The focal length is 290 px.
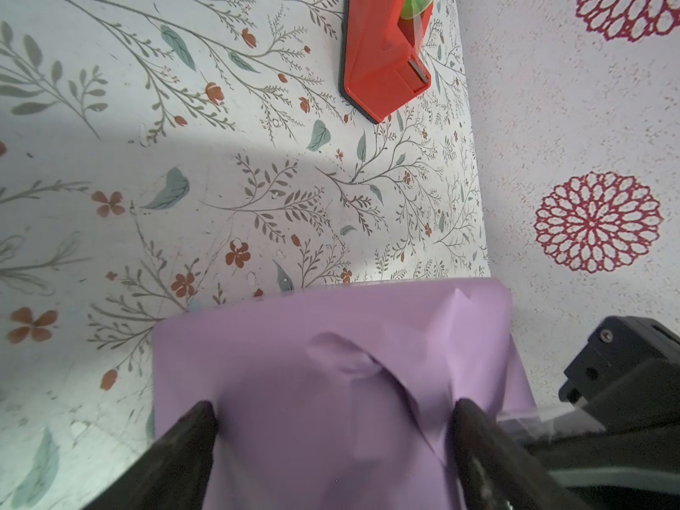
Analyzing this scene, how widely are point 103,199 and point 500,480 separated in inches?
6.85

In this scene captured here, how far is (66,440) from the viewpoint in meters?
0.117

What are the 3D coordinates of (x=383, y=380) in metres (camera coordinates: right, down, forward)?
(0.013, 0.035, 0.085)

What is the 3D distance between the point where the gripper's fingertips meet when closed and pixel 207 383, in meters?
0.051

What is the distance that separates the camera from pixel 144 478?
0.212 ft

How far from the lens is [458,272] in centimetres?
41.6

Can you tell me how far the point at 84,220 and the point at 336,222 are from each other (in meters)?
0.156

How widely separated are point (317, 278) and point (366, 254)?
0.065m

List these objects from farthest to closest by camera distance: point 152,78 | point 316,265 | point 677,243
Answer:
point 677,243 → point 316,265 → point 152,78

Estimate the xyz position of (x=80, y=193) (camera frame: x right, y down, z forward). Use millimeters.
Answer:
(-113, -25, 124)

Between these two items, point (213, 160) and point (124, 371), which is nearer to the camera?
point (124, 371)

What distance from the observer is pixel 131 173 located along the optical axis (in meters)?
0.137

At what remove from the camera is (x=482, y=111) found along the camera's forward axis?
59.5 cm

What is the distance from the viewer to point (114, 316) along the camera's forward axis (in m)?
0.130

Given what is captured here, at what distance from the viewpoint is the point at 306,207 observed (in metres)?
0.214

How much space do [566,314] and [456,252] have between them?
29.0 centimetres

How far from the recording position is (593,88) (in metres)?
0.481

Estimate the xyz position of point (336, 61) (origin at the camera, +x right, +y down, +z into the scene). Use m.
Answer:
(-0.003, -0.160, 0.250)

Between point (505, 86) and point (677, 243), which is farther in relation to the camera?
point (505, 86)

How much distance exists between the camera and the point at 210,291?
0.525ft

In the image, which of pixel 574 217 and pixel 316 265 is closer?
pixel 316 265

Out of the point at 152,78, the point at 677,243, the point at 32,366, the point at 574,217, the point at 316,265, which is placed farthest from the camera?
the point at 574,217

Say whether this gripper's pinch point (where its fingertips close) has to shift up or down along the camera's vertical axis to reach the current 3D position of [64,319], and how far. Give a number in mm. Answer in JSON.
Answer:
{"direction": "up", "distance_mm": 25}

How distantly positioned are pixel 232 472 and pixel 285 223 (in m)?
0.138

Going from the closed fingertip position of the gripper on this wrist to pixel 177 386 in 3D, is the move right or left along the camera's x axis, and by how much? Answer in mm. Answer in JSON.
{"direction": "left", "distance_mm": 69}

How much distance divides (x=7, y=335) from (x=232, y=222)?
0.328 ft

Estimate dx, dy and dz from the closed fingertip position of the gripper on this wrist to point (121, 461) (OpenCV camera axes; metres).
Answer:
(-0.097, 0.037, 0.033)
